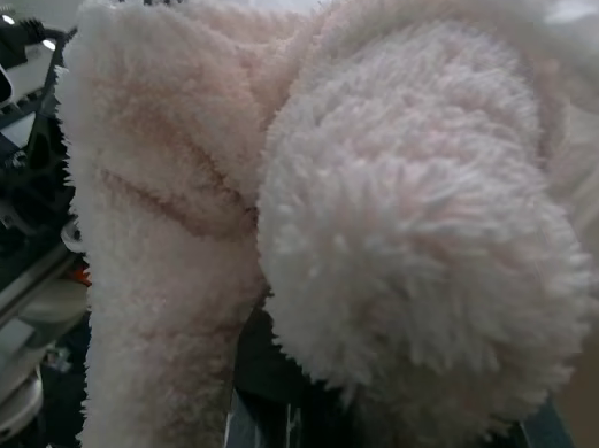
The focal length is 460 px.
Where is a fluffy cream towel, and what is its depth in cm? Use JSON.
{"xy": [425, 270], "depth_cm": 5.3}
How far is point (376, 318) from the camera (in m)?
0.056
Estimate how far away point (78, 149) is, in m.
0.080
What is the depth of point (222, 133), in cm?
7.8
